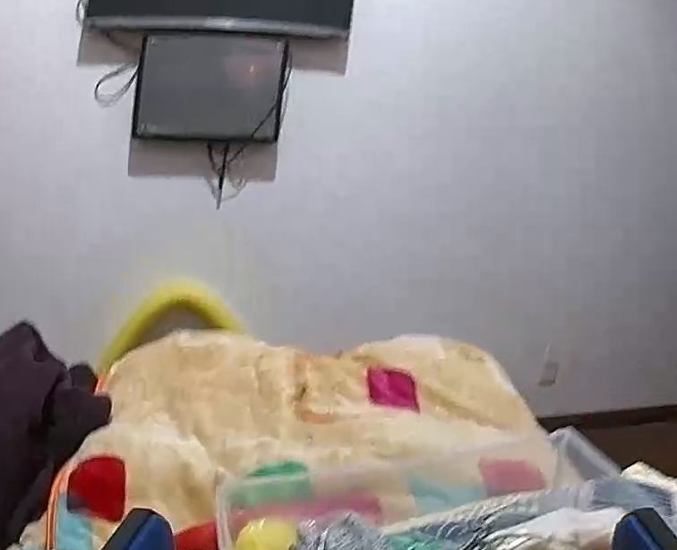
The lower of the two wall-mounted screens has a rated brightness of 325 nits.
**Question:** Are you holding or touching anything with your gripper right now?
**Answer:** I can't tell for sure, as only the blue tips at the bottom corners are in view and nothing is clearly gripped between them.

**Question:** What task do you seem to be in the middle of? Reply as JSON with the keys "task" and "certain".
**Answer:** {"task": "possibly sorting or tidying items in a clear plastic bin", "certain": false}

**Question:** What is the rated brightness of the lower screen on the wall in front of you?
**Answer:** 325 nits

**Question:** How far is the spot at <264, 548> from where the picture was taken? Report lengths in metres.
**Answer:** About 0.29 m.

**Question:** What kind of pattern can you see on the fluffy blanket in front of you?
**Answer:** It has scattered patches of colour, including red, magenta and green, on a cream background.

